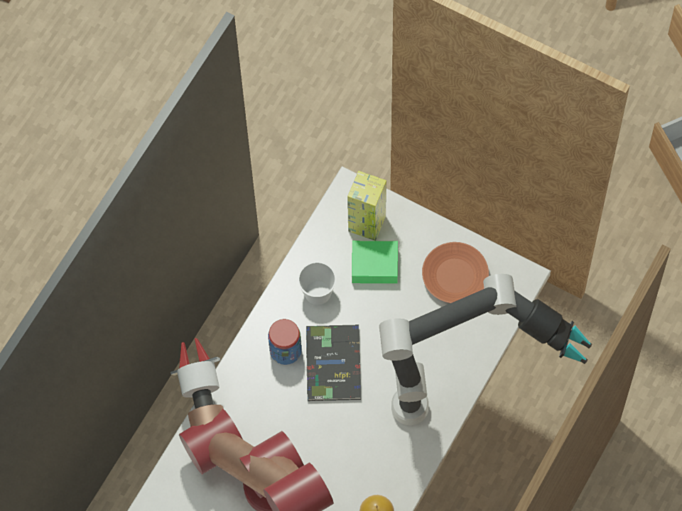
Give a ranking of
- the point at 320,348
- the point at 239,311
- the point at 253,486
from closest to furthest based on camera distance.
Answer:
the point at 253,486
the point at 320,348
the point at 239,311

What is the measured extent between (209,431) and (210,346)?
98.1cm

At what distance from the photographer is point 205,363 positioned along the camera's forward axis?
4.950m

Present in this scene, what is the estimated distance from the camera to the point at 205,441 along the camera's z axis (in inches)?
192.29

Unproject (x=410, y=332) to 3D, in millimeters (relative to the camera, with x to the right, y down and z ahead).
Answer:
(141, 155, 4658)

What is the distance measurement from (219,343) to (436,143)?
788 millimetres

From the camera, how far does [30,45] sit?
244.61 inches

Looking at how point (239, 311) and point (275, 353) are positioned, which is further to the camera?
point (239, 311)

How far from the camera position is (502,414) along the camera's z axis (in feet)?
18.964

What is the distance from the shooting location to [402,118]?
5.539 meters

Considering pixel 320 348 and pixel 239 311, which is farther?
pixel 239 311

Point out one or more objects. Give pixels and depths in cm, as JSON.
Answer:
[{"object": "jar", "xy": [285, 341], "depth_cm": 500.3}, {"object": "cup", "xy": [317, 282], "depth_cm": 516.9}]

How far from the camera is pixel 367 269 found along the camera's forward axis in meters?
5.138

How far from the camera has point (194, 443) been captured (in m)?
4.883

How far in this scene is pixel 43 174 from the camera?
606.0 cm

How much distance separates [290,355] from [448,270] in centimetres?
41.7

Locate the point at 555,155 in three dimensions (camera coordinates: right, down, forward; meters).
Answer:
(0.489, -0.227, 5.279)

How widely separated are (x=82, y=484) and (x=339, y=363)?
2.745 ft
